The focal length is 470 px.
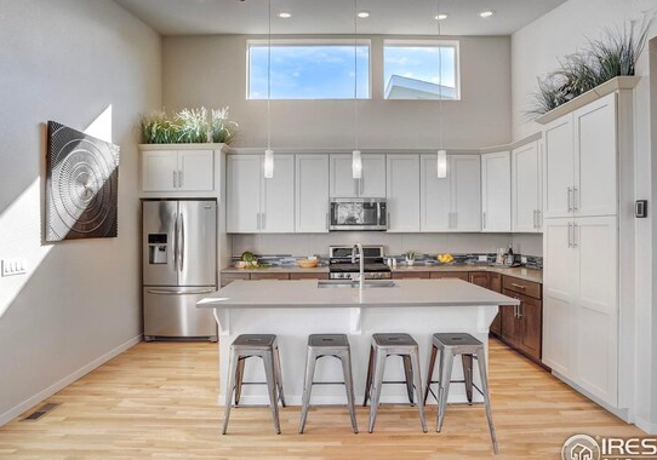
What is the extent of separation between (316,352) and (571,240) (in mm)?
2228

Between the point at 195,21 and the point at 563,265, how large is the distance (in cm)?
470

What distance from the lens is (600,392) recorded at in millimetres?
3291

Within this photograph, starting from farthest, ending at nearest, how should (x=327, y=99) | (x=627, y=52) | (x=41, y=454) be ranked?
(x=327, y=99) > (x=627, y=52) > (x=41, y=454)

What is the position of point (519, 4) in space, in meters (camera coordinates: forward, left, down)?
(5.00, -2.01, -2.38)

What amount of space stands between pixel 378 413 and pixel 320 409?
414mm

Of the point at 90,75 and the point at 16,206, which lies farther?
the point at 90,75

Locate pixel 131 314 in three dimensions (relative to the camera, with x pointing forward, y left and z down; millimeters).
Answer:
(5114, 2178, 932)

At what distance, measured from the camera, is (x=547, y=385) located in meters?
3.84

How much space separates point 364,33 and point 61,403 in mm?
5109

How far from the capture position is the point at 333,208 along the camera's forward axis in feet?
18.8

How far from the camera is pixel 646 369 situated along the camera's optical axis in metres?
2.99

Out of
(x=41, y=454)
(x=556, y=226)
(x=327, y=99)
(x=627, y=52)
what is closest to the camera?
(x=41, y=454)

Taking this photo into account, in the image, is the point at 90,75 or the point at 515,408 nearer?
the point at 515,408

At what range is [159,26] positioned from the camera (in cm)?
557

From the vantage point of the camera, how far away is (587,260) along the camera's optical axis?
3467 millimetres

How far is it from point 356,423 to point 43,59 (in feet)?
11.7

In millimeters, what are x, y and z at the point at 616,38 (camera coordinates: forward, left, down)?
(3981, -2413, -1609)

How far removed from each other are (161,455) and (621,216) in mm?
3248

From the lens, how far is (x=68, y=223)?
151 inches

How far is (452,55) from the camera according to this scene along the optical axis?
6119 mm

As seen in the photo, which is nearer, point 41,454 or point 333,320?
point 41,454

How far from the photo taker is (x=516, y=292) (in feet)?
15.7
